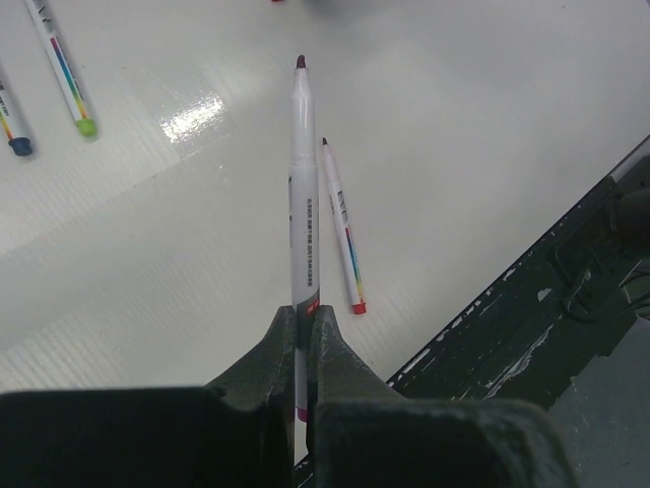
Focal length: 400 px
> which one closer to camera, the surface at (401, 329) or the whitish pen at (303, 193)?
The whitish pen at (303, 193), I think.
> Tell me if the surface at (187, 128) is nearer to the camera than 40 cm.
yes
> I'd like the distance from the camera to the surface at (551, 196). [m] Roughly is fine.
Close to 0.37 m.
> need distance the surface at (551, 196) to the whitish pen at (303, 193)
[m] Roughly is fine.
Roughly 0.33 m.
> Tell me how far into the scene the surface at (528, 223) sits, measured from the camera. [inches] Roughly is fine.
14 in.
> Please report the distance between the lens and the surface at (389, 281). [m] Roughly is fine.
0.30 m.
